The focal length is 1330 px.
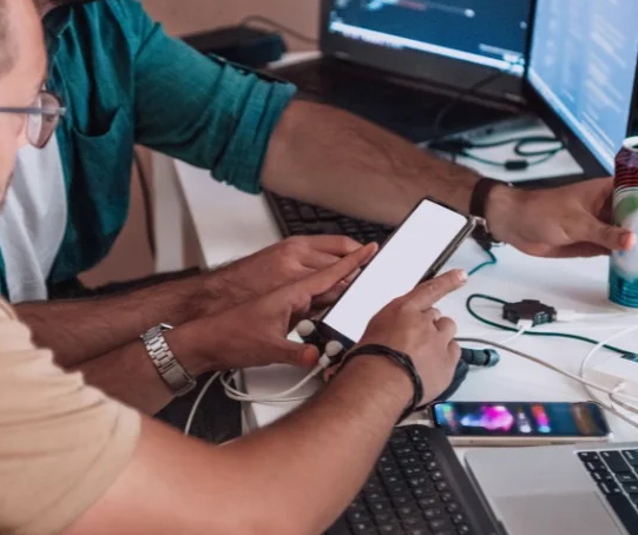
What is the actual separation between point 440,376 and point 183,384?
1.02 ft

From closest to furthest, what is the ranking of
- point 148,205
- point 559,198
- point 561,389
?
point 561,389 < point 559,198 < point 148,205

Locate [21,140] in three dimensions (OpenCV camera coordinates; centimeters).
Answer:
(-25, -11, 111)

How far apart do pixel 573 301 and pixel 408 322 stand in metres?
0.34

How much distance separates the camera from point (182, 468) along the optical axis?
100cm

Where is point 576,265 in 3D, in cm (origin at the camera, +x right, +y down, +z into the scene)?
(32, 0, 164)

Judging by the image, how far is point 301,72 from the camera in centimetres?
232

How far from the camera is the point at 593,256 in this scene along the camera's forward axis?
162 cm

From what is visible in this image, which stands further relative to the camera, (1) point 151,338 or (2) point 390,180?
(2) point 390,180

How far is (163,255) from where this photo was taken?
2270 millimetres

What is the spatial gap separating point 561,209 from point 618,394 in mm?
325

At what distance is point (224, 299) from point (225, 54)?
2.88ft

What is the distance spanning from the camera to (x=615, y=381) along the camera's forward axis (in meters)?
1.34

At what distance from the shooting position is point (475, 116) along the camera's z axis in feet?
6.87

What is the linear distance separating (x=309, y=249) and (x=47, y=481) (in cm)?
66

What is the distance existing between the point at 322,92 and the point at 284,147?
404 millimetres

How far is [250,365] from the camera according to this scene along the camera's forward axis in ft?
4.60

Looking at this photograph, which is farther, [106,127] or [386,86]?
[386,86]

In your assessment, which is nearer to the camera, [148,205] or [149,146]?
[149,146]

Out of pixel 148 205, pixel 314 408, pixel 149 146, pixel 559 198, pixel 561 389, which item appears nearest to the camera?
pixel 314 408

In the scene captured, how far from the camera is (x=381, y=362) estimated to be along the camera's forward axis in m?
1.23

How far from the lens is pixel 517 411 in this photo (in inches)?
50.8

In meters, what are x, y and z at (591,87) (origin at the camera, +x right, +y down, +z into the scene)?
(0.35, -0.23, 1.70)
